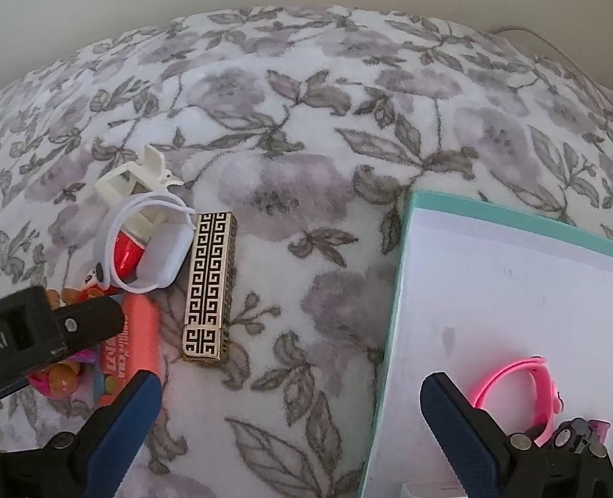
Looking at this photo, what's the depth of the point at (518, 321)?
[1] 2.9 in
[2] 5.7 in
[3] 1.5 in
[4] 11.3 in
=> 2
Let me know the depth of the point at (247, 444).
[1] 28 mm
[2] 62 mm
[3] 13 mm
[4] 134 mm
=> 4
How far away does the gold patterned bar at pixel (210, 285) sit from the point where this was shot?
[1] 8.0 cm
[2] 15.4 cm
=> 2
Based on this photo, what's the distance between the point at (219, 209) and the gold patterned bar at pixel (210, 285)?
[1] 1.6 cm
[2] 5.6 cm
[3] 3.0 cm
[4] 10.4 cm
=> 2
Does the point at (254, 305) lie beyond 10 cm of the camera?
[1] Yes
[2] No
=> 1
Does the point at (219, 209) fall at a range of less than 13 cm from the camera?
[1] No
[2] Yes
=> 1
